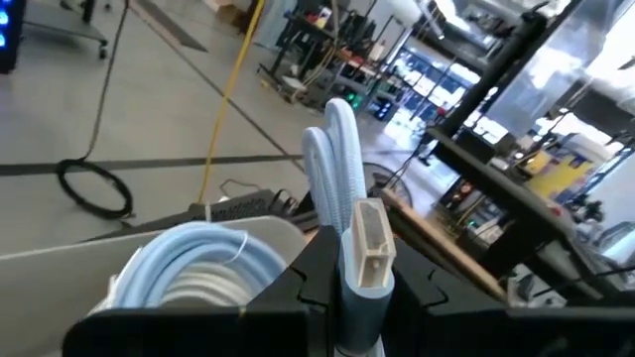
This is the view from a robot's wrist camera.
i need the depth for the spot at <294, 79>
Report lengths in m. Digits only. 4.53
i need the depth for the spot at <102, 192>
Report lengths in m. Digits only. 1.36
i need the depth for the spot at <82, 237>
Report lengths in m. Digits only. 1.18
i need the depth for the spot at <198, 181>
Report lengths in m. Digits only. 1.84
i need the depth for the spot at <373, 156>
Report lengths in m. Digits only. 3.90
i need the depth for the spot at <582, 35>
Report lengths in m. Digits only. 0.77
